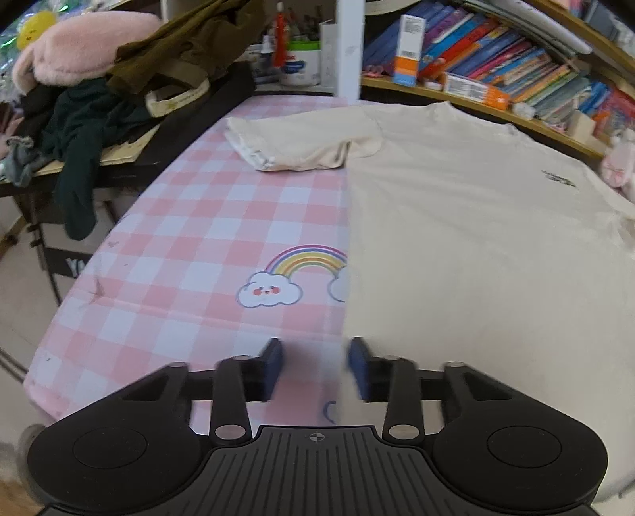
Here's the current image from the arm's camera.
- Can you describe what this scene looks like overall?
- A cream short-sleeved shirt is spread out on a table covered with a pink and white checked cloth. Behind it are shelves packed with books, and a pile of clothes sits off to the left. A black two-fingered gripper reaches in from the bottom of the view.
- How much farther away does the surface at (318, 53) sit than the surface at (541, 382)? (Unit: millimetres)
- 321 millimetres behind.
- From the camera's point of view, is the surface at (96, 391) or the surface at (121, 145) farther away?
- Farther: the surface at (121, 145)
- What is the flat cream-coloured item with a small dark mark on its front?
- A short-sleeved shirt
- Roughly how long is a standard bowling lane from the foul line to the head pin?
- It is about 18 metres, or 60 feet, long.
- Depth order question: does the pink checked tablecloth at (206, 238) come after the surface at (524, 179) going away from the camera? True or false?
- False.
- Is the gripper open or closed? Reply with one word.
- Open
